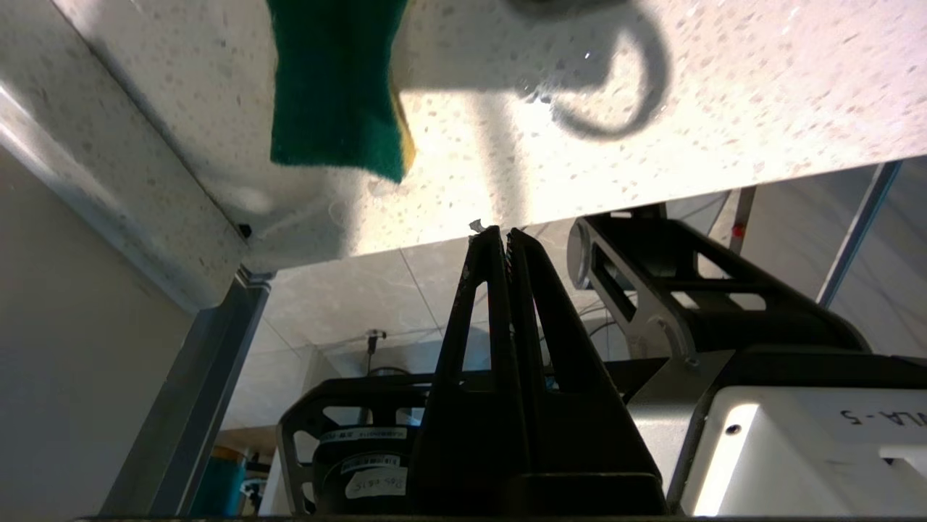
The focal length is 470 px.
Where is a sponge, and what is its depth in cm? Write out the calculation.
Location: (339, 120)
Endpoints: (275, 92), (393, 90)
Size in pixels = √((393 - 275)² + (92 - 90)²) = 118 px
True size ≈ 4.5 cm
Distance from the camera = focal length × true size / size in pixels = 470 × 4.5 / 118 = 17.9 cm
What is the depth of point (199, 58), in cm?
18.3
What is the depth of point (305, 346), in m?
1.71
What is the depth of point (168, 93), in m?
0.19
